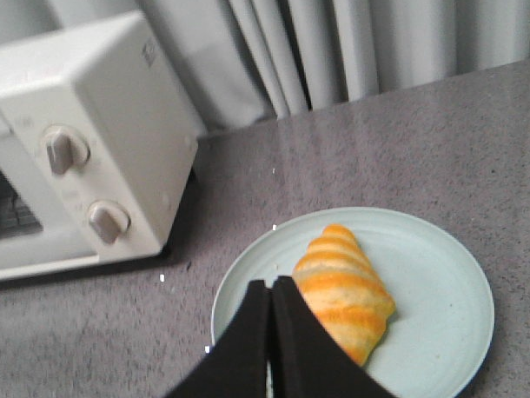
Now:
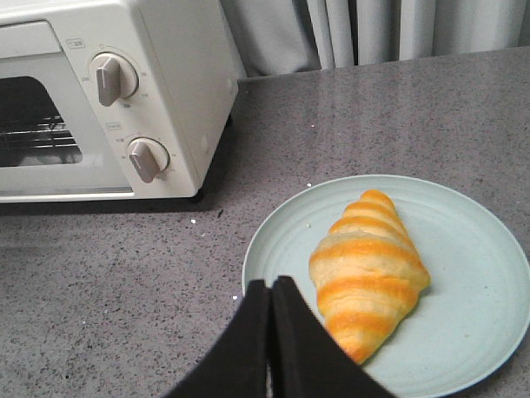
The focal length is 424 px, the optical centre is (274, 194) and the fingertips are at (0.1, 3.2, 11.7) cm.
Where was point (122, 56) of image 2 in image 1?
[69, 129]
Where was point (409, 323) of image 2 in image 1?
[381, 351]
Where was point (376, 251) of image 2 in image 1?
[337, 284]
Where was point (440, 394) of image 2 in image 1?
out of view
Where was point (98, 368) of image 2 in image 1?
out of view
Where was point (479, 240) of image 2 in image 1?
[439, 260]
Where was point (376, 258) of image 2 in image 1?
[338, 290]
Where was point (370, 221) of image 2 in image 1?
[331, 254]
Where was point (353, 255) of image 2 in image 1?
[316, 289]
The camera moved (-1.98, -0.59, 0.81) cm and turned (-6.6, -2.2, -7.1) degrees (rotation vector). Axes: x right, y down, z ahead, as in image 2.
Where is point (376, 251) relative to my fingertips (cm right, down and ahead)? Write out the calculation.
Same point in image 1: (337, 284)
Lens distortion: small
Without the rotation = (337, 284) rotated by (6.6, 2.2, 7.1) degrees = (344, 242)
Shift in x = 344 - 376 = -32 px
Pixels from centre = 344 - 274 = 70 px
Depth = (focal length * move right - pixels from centre * move ahead) / shift = (424 * (-1.98) - 70 * 0.81) / (-32) = (-839.52 - 56.7) / (-32) = -896.22 / (-32) = 28.0 cm
Right of the camera = (x - centre x) * depth / focal length = (376 - 274) * 28.0 / 424 = 6.7 cm
Down from the camera = (y - centre y) * depth / focal length = (251 - 194) * 28.0 / 424 = 3.8 cm
Offset = (right, down, depth) - fingertips = (6.7, 3.8, 28.0) - (0.1, 3.2, 11.7) = (6.6, 0.6, 16.3) cm
Between the fingers? no
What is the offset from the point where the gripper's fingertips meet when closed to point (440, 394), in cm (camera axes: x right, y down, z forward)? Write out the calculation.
Same point in image 1: out of view, so can't triangulate
Estimated depth ≈ 24.4 cm
Right of the camera ≈ 9.5 cm
Down from the camera ≈ 11.3 cm
Offset = (right, down, depth) - fingertips = (9.5, 11.3, 24.4) - (0.1, 3.2, 11.7) = (9.4, 8.1, 12.7) cm
Between the fingers? no
